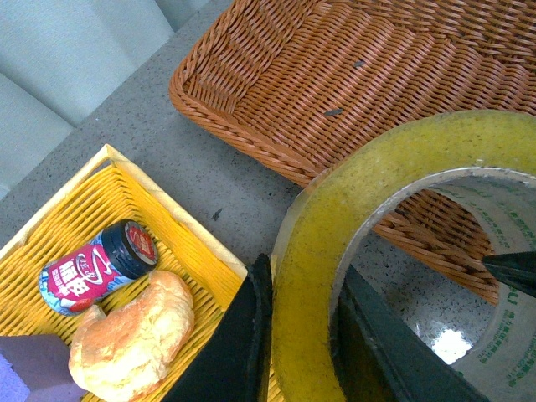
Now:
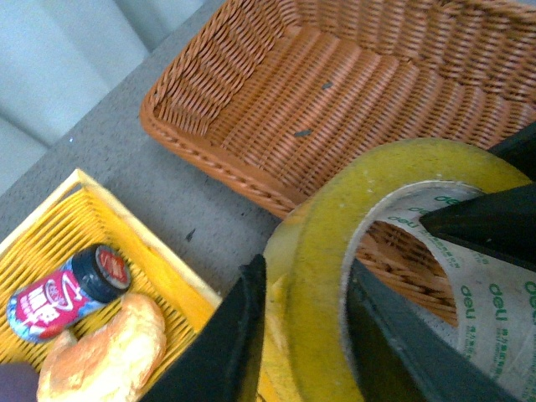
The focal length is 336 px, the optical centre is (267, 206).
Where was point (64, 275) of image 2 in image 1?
[95, 249]
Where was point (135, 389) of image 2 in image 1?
[164, 363]
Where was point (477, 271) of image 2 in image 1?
out of view
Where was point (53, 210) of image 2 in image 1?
[82, 185]
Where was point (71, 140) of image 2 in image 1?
[97, 119]
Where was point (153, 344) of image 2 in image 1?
[182, 320]
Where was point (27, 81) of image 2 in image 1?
[55, 58]
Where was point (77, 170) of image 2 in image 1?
[106, 145]
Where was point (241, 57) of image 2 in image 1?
[270, 34]
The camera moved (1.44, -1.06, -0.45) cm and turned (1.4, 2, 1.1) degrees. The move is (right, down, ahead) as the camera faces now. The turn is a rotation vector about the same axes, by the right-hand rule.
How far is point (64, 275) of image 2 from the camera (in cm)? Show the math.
In image 1: (95, 249)
Lens distortion: small
With the camera's turn undone = (95, 249) rotated by (-1.4, -2, -1.1) degrees = (80, 262)
Parallax in x = 80 − 64 = 16 px
Pixels from centre = 80 − 267 = -187 px
Depth = (focal length × move right − pixels from centre × move ahead) ÷ parallax = (336 × 1.44 − (-187) × (-0.45)) ÷ 16 = (483.84 − 84.15) ÷ 16 = 399.69 ÷ 16 = 25.0 cm
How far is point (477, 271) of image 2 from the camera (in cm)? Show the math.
In image 1: out of view, so can't triangulate
Estimated depth ≈ 13.2 cm
